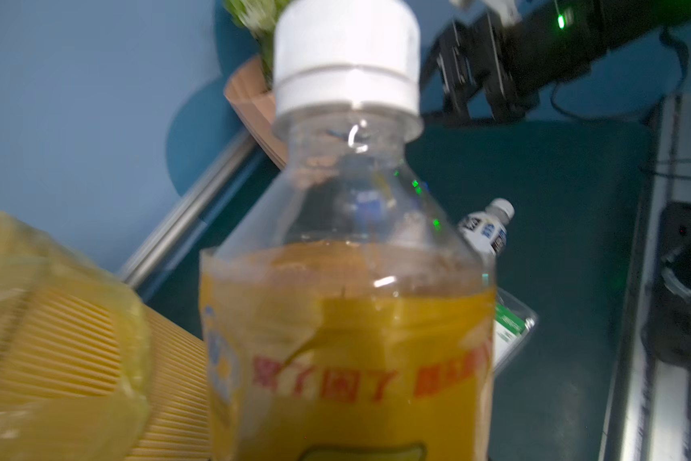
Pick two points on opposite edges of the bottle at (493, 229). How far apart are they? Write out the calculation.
Actual span ≈ 5.5 cm
Edge pixels: (481, 211), (505, 245)
Span in the image = √((505 - 481)² + (245 - 211)²) = 42 px
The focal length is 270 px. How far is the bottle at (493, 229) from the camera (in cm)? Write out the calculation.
Depth = focal length · actual span / span in the image = 270 · 5.5 / 42 = 35.4 cm
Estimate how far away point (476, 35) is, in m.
0.214
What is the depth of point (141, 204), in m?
0.512
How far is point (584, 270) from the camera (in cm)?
32.8
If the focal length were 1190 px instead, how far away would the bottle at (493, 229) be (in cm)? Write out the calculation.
Depth = focal length · actual span / span in the image = 1190 · 5.5 / 42 = 155.8 cm
